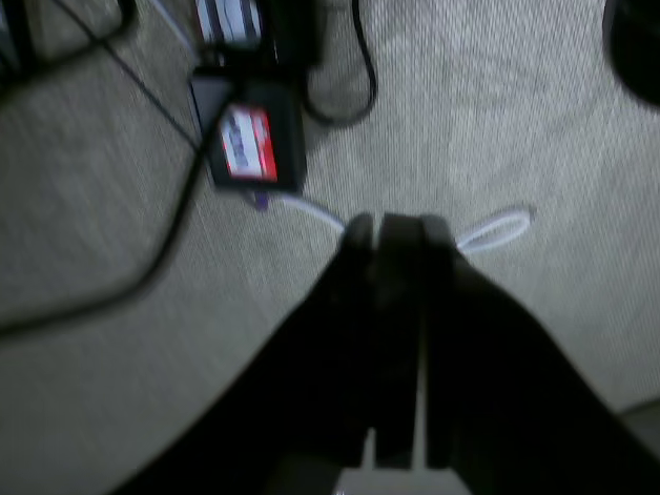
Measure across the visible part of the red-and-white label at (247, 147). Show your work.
Physical size ≈ 7.4 cm
Edge pixels: (242, 106), (252, 178)
Size in the image = √((252 - 242)² + (178 - 106)²) = 73 px
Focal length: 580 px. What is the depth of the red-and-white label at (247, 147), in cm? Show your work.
Distance from the camera = focal length · physical size / size in the image = 580 · 7.4 / 73 = 58.8 cm
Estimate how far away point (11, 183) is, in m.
0.731
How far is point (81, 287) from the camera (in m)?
0.878
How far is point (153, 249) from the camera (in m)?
0.819
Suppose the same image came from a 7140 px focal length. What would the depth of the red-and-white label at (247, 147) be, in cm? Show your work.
Distance from the camera = focal length · physical size / size in the image = 7140 · 7.4 / 73 = 723.8 cm
